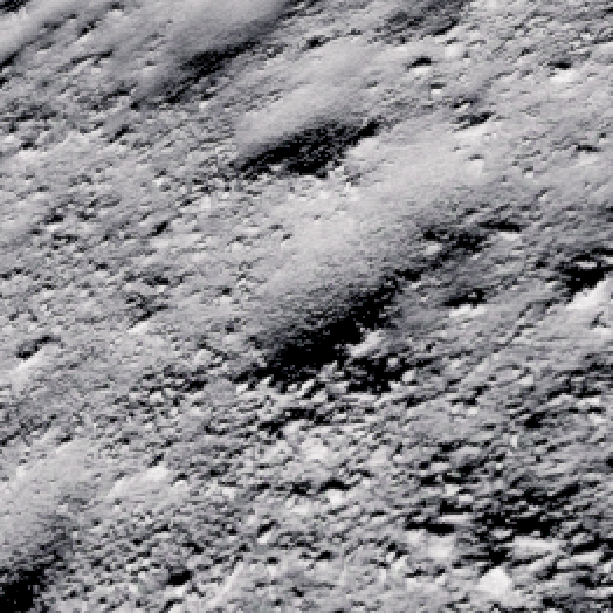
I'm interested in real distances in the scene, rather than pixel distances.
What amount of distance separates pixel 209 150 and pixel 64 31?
2.39 m

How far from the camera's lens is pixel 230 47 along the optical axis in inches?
163

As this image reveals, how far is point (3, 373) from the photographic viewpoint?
11.0 ft

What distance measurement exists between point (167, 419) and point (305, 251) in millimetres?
811

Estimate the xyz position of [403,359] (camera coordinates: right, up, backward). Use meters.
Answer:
(0.32, -0.18, -2.35)

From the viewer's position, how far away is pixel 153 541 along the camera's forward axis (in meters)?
2.39

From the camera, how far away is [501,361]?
215cm

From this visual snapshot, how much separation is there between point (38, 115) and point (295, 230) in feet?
8.20

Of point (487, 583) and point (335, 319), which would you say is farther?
point (335, 319)

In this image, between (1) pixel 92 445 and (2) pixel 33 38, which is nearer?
(1) pixel 92 445

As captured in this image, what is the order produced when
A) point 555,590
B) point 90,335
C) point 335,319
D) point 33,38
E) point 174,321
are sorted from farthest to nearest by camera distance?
point 33,38 > point 90,335 > point 174,321 > point 335,319 > point 555,590

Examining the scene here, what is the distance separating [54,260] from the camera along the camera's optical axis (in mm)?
3710

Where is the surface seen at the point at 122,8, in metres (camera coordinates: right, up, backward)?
(-1.15, 1.88, -5.18)

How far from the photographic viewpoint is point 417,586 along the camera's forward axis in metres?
1.84

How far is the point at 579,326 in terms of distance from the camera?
2093mm

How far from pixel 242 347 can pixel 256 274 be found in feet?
1.12

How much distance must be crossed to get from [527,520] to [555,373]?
1.46 ft

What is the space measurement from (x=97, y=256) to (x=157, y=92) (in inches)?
45.0

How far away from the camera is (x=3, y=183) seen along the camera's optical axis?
446cm

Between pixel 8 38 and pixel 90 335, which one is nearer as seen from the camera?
pixel 90 335

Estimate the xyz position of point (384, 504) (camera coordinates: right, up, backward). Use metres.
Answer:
(0.23, -0.56, -2.05)

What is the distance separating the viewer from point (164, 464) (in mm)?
2573

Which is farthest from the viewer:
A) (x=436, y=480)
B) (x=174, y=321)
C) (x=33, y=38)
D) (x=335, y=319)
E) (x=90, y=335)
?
(x=33, y=38)
